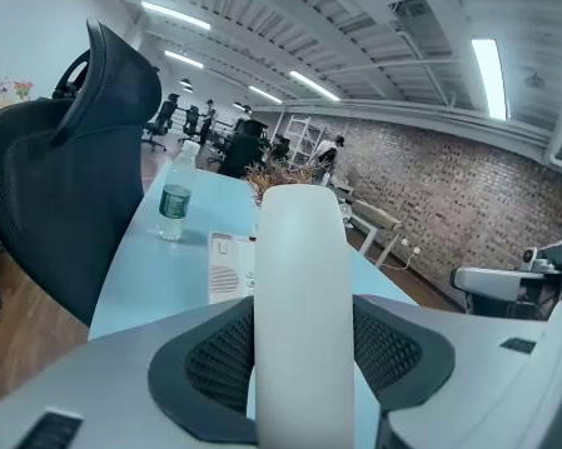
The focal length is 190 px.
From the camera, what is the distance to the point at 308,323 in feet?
0.32

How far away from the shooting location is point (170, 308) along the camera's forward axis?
282 millimetres

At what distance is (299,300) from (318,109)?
5523mm

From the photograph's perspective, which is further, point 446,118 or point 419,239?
point 419,239

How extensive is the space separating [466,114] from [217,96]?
5.16 meters

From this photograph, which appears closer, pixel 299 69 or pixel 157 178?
pixel 157 178

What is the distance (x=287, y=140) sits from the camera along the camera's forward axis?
382.5cm

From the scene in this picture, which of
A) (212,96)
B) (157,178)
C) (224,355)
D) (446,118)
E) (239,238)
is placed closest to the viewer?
(224,355)

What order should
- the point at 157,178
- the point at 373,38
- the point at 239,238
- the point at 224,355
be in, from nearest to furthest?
the point at 224,355
the point at 239,238
the point at 157,178
the point at 373,38

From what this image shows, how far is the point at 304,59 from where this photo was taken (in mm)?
2958

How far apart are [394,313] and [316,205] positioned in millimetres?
74

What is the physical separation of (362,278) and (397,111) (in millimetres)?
3757

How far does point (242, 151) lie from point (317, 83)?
3090 mm

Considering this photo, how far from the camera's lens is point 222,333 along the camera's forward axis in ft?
0.28

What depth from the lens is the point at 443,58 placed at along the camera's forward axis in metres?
1.27

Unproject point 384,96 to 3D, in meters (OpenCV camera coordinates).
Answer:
(1.968, -2.460, 2.807)

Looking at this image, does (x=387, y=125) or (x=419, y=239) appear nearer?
(x=419, y=239)

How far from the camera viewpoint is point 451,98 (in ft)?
6.08

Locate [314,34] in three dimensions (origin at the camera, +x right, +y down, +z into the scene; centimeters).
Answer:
(36.9, -250.3, 174.4)

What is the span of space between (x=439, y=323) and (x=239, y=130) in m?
1.50

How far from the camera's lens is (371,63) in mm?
2187

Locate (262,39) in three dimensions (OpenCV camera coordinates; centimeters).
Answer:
(-46.2, -336.4, 253.9)

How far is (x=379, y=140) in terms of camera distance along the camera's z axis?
3.62 m
